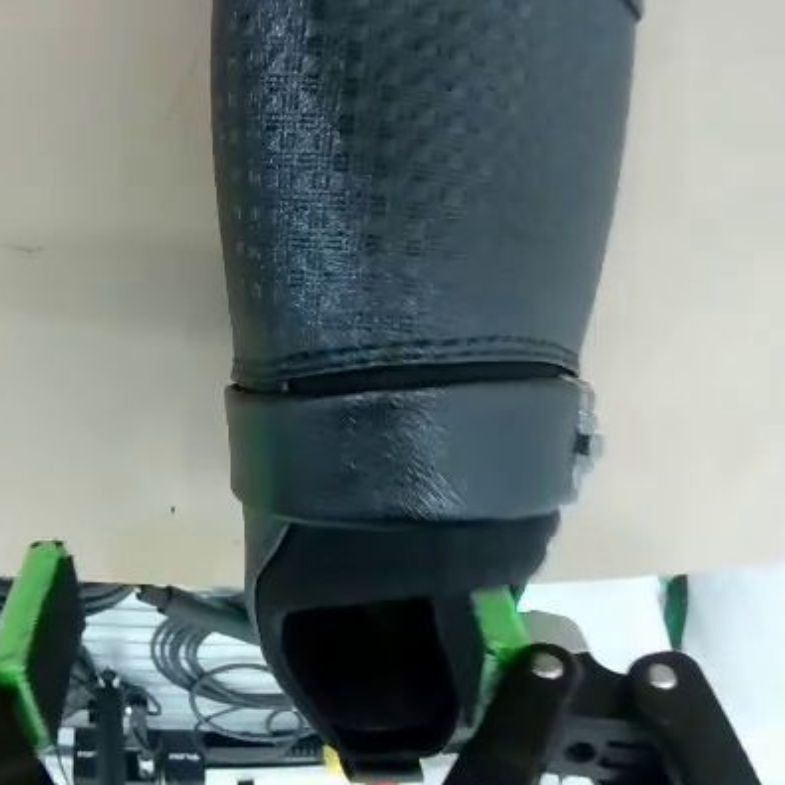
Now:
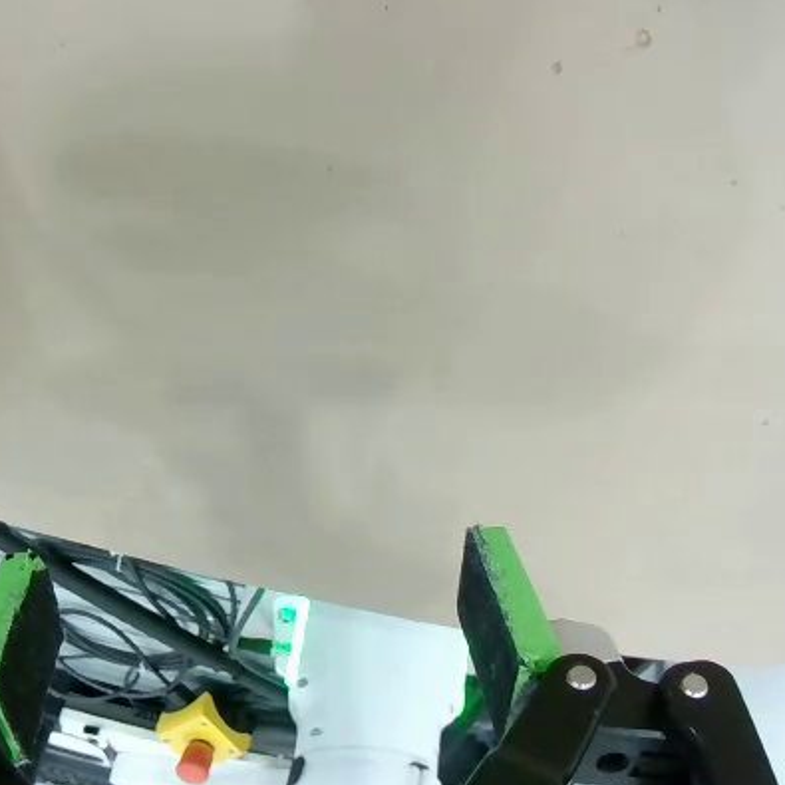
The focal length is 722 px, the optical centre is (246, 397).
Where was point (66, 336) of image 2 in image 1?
[637, 346]
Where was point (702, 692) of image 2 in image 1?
on the gripper
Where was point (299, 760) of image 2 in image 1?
hidden
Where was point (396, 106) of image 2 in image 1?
out of view
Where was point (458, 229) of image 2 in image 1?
out of view
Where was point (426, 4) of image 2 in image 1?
out of view
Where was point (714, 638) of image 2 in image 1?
out of view
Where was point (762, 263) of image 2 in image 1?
out of view
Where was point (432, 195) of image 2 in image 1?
out of view
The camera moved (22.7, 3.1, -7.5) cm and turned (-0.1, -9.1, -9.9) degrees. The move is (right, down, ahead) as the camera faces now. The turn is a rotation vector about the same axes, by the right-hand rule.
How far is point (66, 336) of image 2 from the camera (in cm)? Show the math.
Match in image 1: (637, 346)
Lens distortion: too large to triangulate
Depth by eye ≈ 26.2 cm
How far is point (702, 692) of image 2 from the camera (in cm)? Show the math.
Match in image 1: it moves with the camera, so can't triangulate
Depth by eye ≈ 8.1 cm
